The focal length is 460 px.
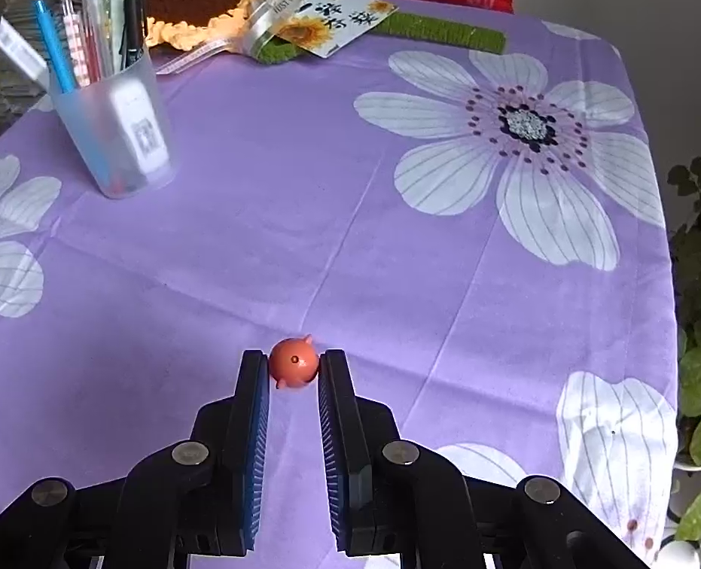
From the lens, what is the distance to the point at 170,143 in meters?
0.285

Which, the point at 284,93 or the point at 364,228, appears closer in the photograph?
the point at 364,228

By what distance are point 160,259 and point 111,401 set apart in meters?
0.092

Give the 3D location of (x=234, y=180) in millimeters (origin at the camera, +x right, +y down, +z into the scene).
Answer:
(-77, -69, 297)

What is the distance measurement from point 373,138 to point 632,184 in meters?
0.194

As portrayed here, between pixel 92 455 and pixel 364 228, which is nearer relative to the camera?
pixel 92 455

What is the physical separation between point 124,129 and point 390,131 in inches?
7.21

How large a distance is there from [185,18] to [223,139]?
0.166m

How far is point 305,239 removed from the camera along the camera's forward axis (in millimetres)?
267

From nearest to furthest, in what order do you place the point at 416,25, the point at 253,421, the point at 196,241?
1. the point at 253,421
2. the point at 196,241
3. the point at 416,25

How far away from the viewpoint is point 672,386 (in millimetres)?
203

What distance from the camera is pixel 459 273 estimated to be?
0.820 feet

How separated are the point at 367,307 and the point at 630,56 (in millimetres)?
671

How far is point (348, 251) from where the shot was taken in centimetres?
26.1

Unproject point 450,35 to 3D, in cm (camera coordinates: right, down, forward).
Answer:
(9.9, -22.7, 38.1)

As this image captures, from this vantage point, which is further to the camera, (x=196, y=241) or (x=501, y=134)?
(x=501, y=134)

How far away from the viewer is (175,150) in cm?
29.5

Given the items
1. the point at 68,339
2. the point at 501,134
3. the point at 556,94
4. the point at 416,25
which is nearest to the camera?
the point at 68,339

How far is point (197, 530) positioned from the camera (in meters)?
0.069

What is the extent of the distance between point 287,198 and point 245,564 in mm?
210

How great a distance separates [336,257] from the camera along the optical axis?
0.259 meters

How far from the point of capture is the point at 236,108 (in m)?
0.345

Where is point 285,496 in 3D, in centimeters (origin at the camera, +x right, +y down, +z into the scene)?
(-2.6, 9.3, 18.7)
